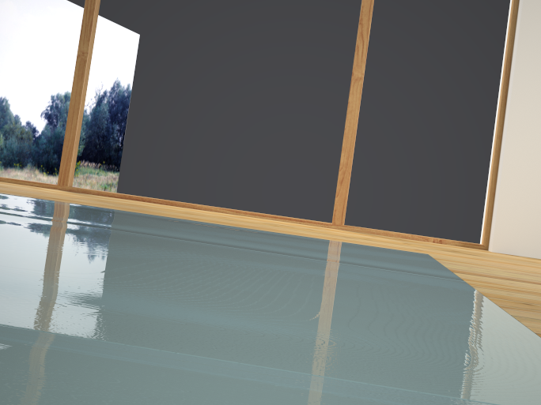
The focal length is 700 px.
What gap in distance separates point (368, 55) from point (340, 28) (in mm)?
263

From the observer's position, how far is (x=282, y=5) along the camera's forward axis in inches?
183

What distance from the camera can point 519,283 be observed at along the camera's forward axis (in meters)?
2.39

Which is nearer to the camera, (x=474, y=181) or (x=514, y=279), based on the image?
(x=514, y=279)

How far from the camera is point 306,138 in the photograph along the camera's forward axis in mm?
4630

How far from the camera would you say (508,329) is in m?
1.36

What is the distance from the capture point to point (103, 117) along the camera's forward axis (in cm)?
480

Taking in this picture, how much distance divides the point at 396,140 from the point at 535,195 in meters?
0.93

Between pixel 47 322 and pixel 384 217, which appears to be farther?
pixel 384 217

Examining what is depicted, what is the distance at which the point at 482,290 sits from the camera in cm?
200

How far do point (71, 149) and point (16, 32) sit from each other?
921 mm

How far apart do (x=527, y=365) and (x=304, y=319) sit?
1.16 ft

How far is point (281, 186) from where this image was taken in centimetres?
465

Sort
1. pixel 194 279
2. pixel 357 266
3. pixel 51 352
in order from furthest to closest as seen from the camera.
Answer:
pixel 357 266 → pixel 194 279 → pixel 51 352

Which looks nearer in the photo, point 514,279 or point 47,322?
point 47,322

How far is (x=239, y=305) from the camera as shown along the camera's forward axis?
1.22 meters

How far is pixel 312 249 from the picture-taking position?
268 centimetres

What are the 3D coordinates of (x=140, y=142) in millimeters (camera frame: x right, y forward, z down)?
(-881, 4765, -409)

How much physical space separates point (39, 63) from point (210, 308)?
414 centimetres

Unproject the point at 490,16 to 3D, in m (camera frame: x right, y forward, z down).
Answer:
(1.44, 4.49, -1.22)

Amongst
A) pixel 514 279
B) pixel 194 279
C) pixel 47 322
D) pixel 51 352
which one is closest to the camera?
pixel 51 352

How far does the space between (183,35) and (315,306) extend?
3.72m

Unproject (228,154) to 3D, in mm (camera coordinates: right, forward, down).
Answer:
(-277, 4696, -324)
